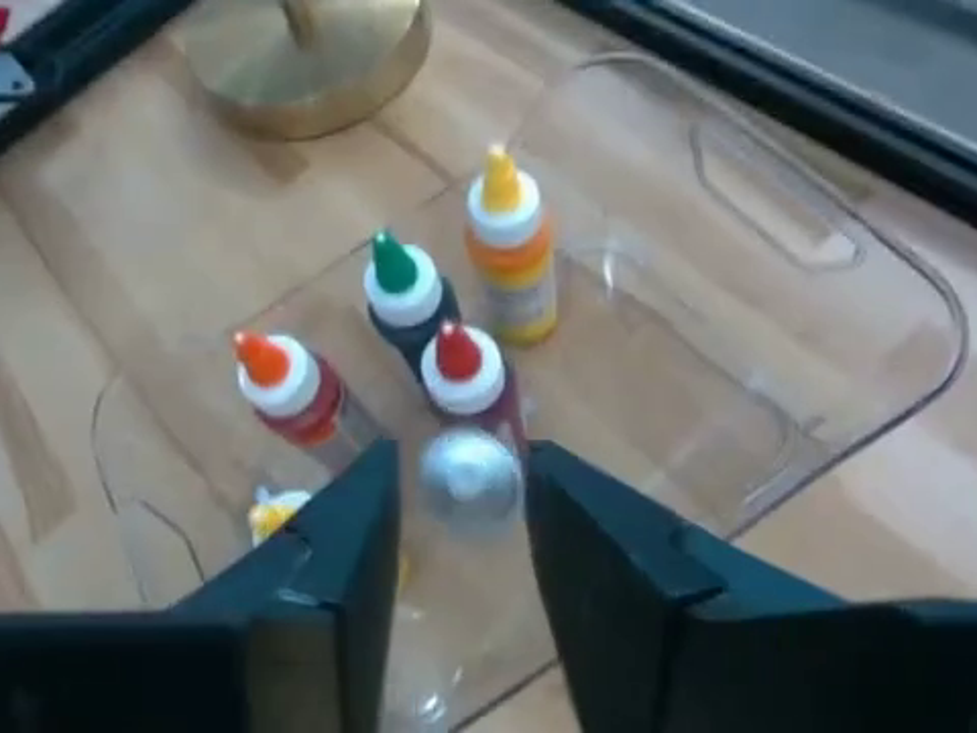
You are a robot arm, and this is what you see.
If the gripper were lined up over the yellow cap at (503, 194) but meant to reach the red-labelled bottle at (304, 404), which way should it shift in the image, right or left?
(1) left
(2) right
(1) left
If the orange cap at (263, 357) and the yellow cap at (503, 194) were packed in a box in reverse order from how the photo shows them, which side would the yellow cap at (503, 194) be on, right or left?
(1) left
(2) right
(1) left
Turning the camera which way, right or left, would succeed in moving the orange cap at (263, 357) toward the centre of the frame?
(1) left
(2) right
(1) left
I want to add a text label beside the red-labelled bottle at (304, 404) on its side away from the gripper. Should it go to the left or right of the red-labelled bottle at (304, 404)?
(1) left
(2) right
(1) left
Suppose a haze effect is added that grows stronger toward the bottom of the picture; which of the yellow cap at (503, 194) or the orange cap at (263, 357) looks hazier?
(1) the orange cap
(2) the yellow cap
(1) the orange cap
